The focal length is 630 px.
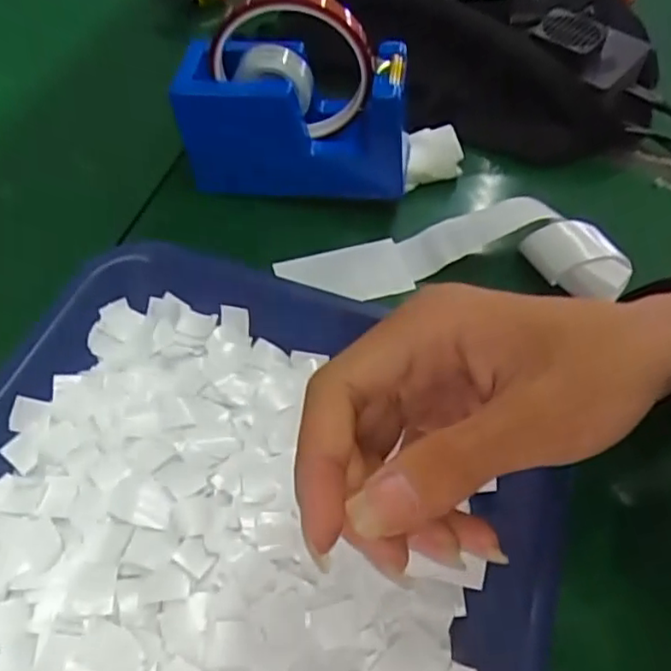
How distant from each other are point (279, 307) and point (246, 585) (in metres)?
0.132

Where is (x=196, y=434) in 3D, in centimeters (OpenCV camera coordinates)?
(-6.4, 4.6, 29.0)

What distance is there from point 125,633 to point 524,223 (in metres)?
0.284

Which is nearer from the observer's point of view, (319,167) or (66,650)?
(66,650)

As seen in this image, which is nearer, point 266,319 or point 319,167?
point 266,319

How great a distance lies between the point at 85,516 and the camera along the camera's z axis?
260 mm

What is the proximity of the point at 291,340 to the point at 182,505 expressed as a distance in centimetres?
9.9

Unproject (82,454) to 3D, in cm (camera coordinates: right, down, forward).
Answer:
(-11.3, 5.3, 27.9)

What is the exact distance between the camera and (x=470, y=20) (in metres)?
0.425

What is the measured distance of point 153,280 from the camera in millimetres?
327

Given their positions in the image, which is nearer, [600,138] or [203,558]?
[203,558]

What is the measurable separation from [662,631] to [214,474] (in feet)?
0.674

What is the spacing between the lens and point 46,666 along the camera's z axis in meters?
0.229

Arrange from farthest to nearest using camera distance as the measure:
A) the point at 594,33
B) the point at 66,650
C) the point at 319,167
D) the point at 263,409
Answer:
the point at 594,33 → the point at 319,167 → the point at 263,409 → the point at 66,650

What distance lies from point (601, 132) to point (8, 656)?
45.9 cm

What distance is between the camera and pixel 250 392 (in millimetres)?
308

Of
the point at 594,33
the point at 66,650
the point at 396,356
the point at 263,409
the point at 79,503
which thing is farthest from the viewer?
the point at 594,33

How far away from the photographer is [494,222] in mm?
365

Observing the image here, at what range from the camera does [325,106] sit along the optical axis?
381mm

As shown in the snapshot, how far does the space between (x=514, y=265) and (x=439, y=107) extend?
14.7 cm

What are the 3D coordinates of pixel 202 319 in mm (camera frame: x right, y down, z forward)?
(-70, -8, 326)

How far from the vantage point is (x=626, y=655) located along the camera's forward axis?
0.909 ft

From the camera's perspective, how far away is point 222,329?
0.325m
